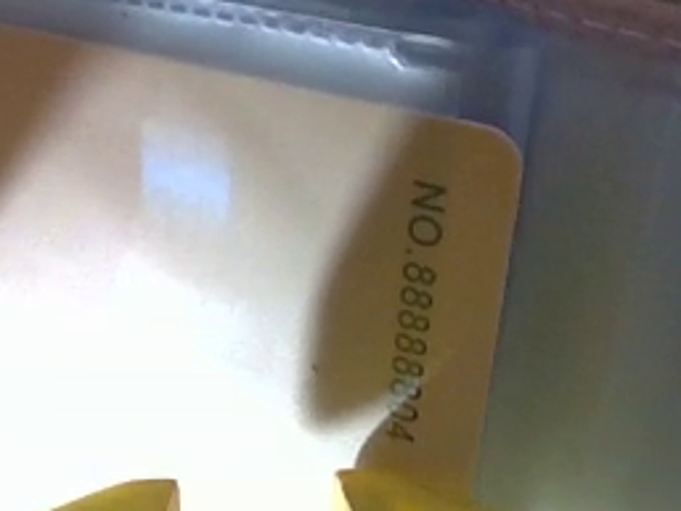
**Question:** Estimate how far from the lens the point at (91, 456) is. (Unit: m) Digits only.
**Answer:** 0.121

**Question:** Where along the depth axis is the point at (319, 377), counting from the camera in m? Digits only.
**Answer:** 0.103

**Question:** i need the depth for the thin yellow card @ (184, 252)
(Unit: m) Digits only.
**Answer:** 0.102

**Question:** distance camera the point at (300, 30)
(Unit: m) Digits only.
**Answer:** 0.087

**Question:** In this picture, how far from the camera is the point at (14, 14) in m? Digits only.
**Answer:** 0.097

**Question:** How far away from the viewer does the point at (396, 27) sit in m? Digits only.
**Answer:** 0.084

**Question:** How far would I have to move to get from the point at (396, 27) to the thin yellow card @ (184, 252) in a straight line in m? Digits only.
**Answer:** 0.032

**Question:** How far apart are the point at (319, 377) and the point at (91, 456) in real space, point to point in m? Digits only.
**Answer:** 0.034

